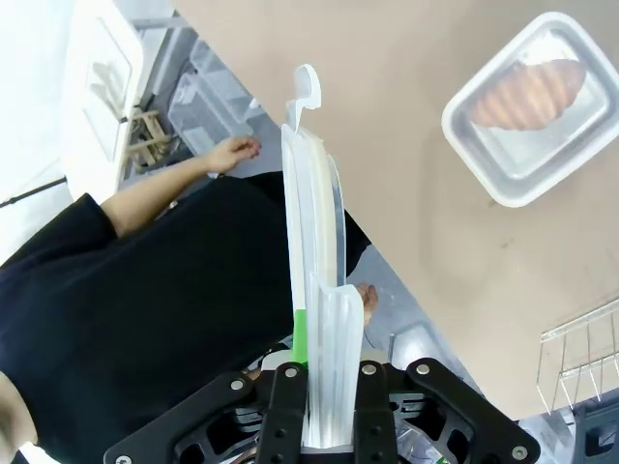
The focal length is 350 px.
Estimate how far from the lens the spot at pixel <214, 56> is.
=> Around 1814 mm.
What depth does the camera see the spot at pixel <534, 177> at?
=> Around 333 mm.
How far is the spot at pixel <505, 398> from where the picture was taken?
=> Around 484 mm.
Does the spot at pixel <433, 289> fall at a range of less than 1100 mm from the camera? True or false?
=> True.
Between the spot at pixel <43, 74> and the spot at pixel <529, 77>, which is further from where the shot was taken?
=> The spot at pixel <43, 74>.
How far away from the viewer does the spot at pixel <395, 39> sit?
=> Around 379 mm.
What distance separates the spot at pixel <395, 39> from the spot at pixel <43, 74>?
=> Around 1708 mm.
